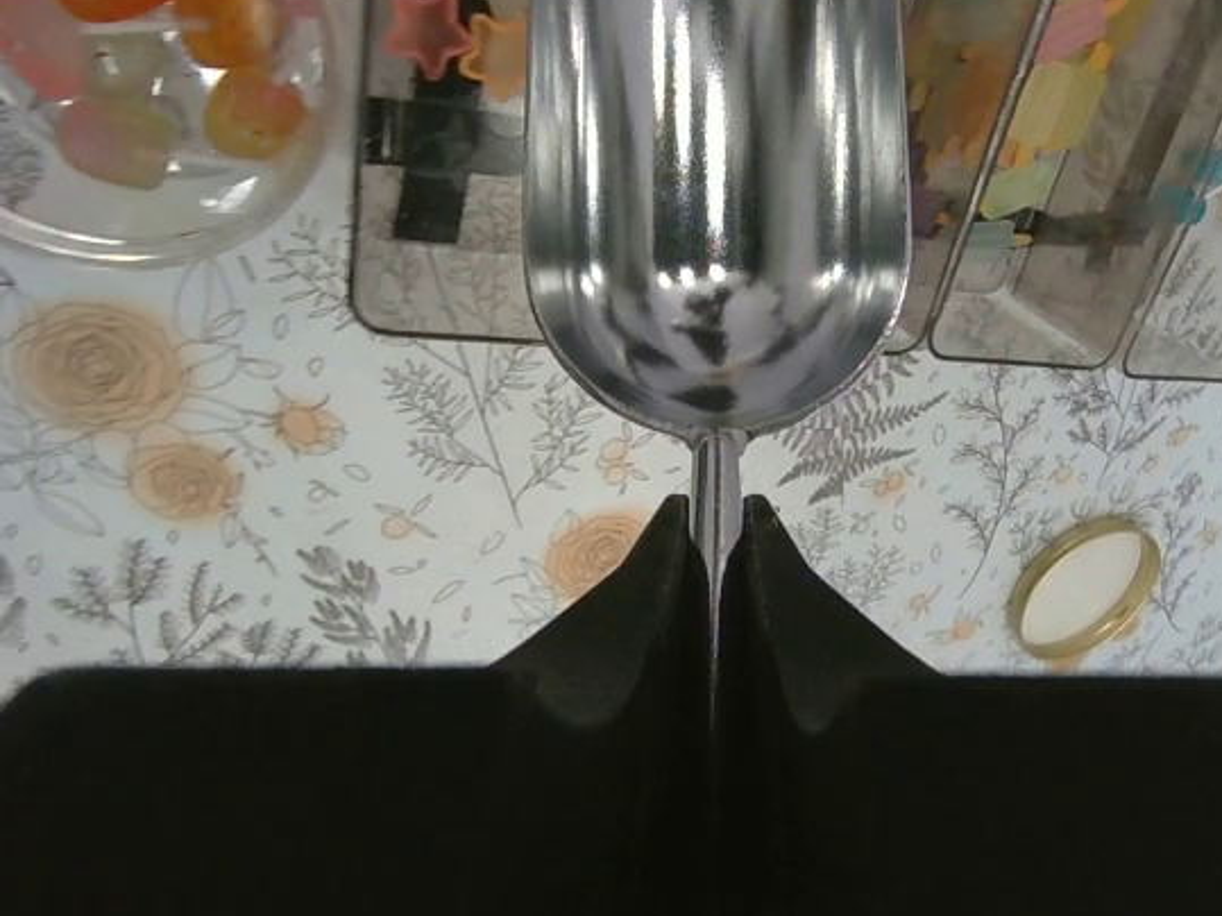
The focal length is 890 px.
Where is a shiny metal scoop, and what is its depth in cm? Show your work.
Location: (717, 175)
Opposite edges: (527, 214), (907, 214)
Span in pixels = 907 - 527 = 380 px
Physical span ≈ 5.7 cm
Distance = focal length · physical span / span in pixels = 890 · 5.7 / 380 = 13.3 cm
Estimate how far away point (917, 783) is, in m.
0.03
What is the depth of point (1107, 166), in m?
0.33
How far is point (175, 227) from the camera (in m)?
0.23
